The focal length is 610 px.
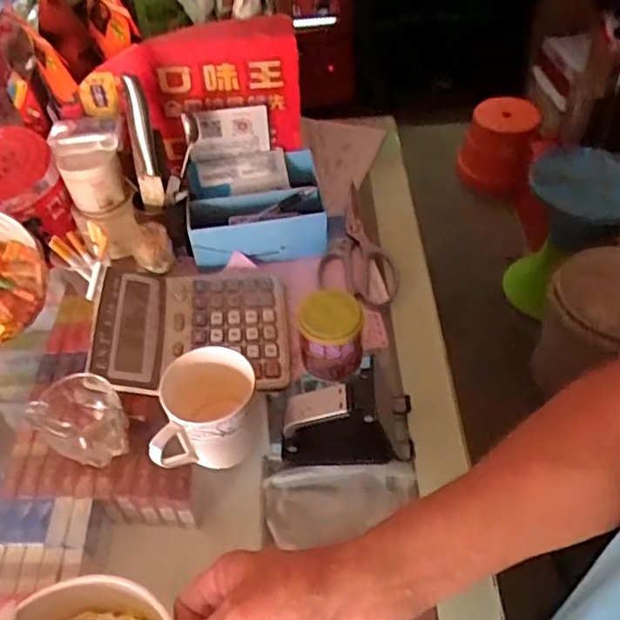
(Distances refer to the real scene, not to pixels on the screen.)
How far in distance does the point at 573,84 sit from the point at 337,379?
2135mm

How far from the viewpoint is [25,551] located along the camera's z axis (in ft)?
2.277

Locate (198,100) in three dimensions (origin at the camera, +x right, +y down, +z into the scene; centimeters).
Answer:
(-12.4, -23.3, 68.4)

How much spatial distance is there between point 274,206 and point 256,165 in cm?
6.0

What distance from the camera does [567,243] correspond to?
6.151 feet

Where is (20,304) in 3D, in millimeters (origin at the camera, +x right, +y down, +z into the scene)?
(-304, -6, 645)

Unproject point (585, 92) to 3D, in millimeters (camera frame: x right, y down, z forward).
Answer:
(1096, -864, 2444)

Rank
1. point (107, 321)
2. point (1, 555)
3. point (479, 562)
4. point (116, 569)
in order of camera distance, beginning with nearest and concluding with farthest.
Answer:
point (479, 562)
point (107, 321)
point (1, 555)
point (116, 569)

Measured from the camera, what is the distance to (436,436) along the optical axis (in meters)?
0.759

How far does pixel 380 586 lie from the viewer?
13.99 inches

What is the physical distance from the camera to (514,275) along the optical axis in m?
1.849

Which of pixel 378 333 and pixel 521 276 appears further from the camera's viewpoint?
pixel 521 276

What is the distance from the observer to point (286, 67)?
67.6 centimetres

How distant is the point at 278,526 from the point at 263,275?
310mm

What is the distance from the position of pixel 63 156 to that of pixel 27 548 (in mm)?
442

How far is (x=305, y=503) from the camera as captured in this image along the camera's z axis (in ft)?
2.493

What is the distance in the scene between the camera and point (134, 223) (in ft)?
2.356

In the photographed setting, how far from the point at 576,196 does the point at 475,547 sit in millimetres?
1566

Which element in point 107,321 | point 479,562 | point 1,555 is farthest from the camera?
point 1,555

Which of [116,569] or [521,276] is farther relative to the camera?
[521,276]

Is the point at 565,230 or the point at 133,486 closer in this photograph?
the point at 133,486

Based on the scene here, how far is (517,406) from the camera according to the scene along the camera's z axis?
2195mm
